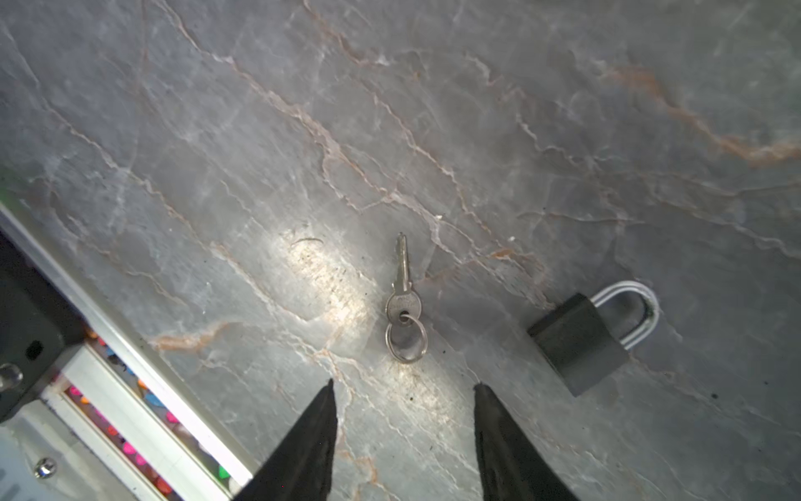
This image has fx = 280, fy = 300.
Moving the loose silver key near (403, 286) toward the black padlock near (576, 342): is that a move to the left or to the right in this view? Right
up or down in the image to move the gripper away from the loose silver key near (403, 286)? Down
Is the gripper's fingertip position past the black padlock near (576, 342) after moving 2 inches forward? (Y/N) Y
